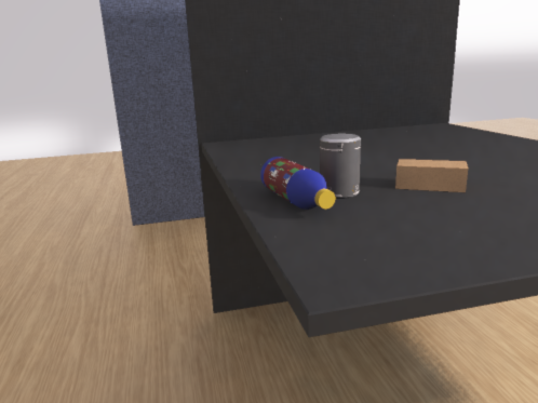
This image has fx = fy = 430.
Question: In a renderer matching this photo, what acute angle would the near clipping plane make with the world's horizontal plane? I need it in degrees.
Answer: around 72°

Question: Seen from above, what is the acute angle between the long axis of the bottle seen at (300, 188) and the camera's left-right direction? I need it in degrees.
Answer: around 67°

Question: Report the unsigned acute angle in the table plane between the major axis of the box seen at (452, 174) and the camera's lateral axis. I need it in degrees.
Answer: around 20°

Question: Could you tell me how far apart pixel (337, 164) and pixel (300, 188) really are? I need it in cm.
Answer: around 10.5cm

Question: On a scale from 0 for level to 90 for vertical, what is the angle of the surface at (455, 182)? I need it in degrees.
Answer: around 90°

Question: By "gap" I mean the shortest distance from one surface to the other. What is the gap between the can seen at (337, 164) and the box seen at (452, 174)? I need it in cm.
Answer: around 7.6cm

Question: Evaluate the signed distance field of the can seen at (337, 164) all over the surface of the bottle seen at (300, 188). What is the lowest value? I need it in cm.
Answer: around 2.3cm

